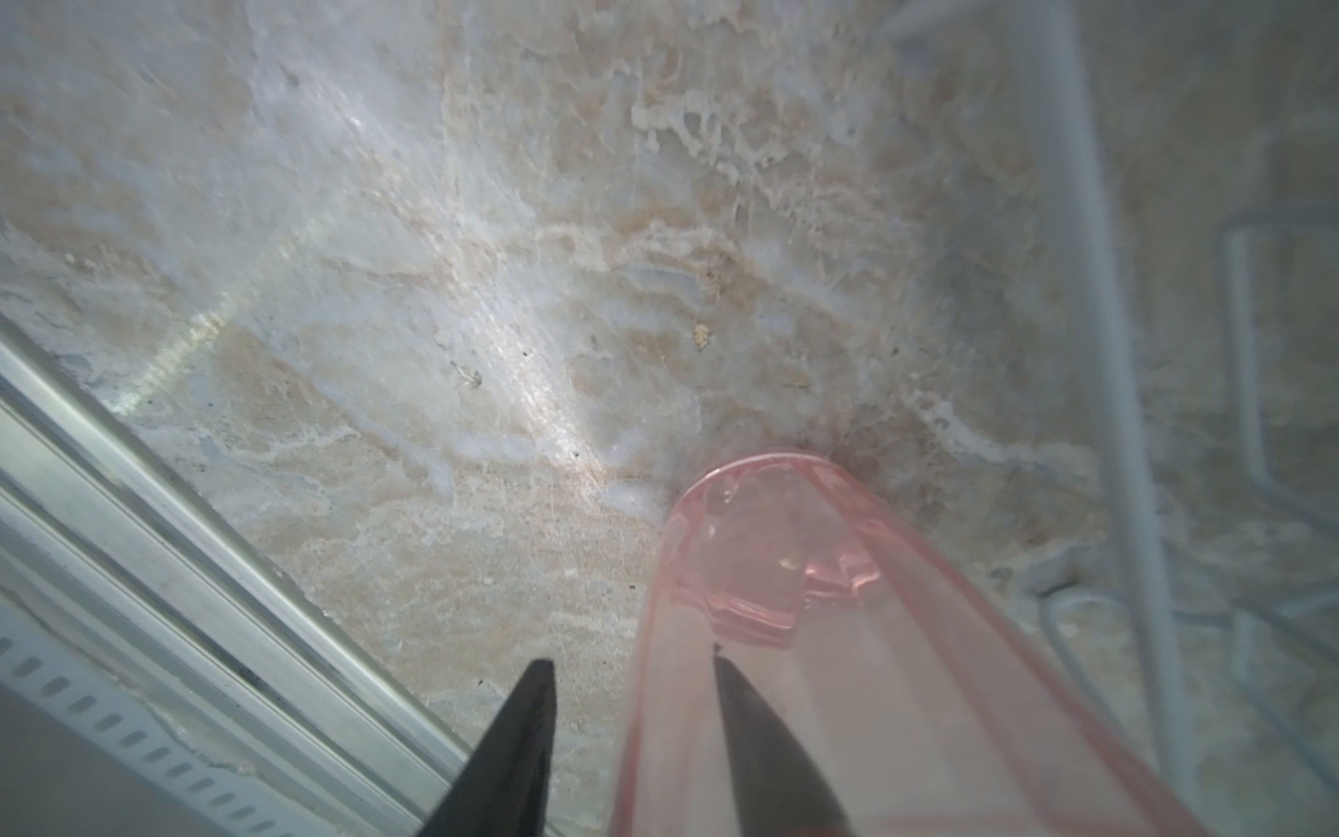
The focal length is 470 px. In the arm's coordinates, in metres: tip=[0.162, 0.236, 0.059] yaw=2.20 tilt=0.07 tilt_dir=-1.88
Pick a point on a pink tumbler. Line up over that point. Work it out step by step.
Pink tumbler: pixel (788, 702)
Spot straight below the gripper: (635, 530)
Offset right in the image ≈ 0.027 m
Offset up in the image ≈ 0.013 m (measured in the arm's xy plane; from this camera angle, the point appears below the landing spot)
Image right, in the arm's axes = (cos(yaw), sin(yaw)) = (cos(2.20), sin(2.20)) = (-0.589, 0.808)
Image up, in the arm's axes = (-sin(yaw), cos(yaw)) = (-0.808, -0.589)
Move = offset right × image right + offset up × image up = 0.027 × (-0.589, 0.808) + 0.013 × (-0.808, -0.589) = (-0.026, 0.014) m
New position = tip + move = (0.162, 0.236) + (-0.026, 0.014) = (0.136, 0.250) m
Length of the move = √((-0.026)² + 0.014²) = 0.030 m
Lined up before the move (within 0.02 m)? 0.030 ≥ 0.02, so no
